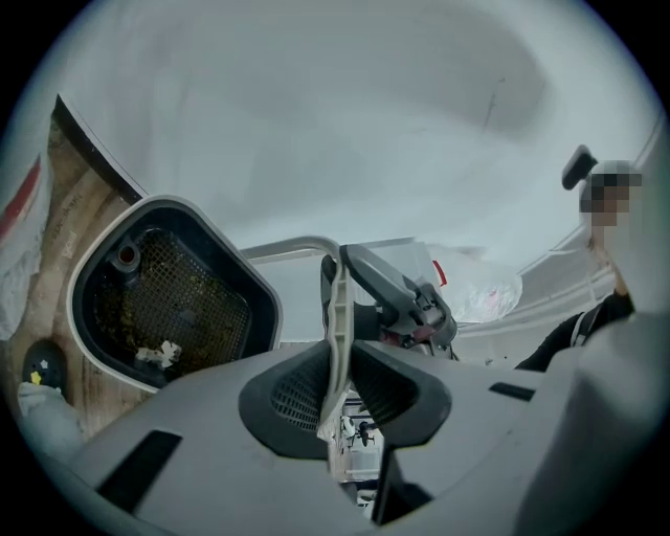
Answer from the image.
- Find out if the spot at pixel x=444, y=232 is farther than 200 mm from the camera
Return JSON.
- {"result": true}
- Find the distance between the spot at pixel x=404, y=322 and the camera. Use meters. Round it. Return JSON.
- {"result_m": 0.15}
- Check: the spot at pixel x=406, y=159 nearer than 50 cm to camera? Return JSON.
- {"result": true}
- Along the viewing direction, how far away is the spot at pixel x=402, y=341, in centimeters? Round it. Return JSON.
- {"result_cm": 16}
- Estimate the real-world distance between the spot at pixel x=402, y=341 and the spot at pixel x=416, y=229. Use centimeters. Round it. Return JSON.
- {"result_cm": 38}
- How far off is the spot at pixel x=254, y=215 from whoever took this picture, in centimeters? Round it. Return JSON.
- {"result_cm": 34}
